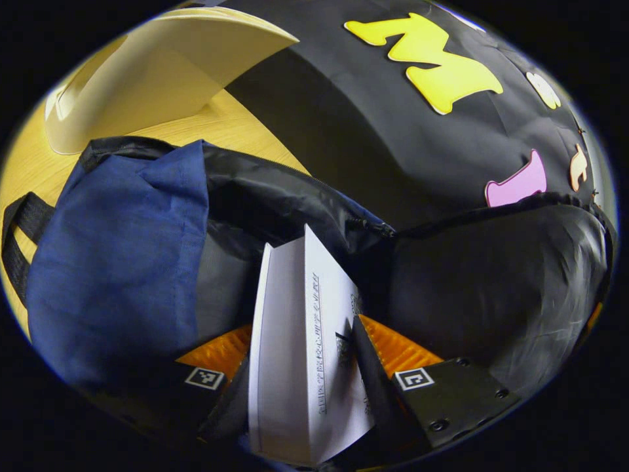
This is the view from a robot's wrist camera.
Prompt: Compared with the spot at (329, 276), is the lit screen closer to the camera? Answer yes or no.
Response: I don't see a lit screen.

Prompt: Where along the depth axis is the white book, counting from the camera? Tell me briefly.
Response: About 8.3 cm.

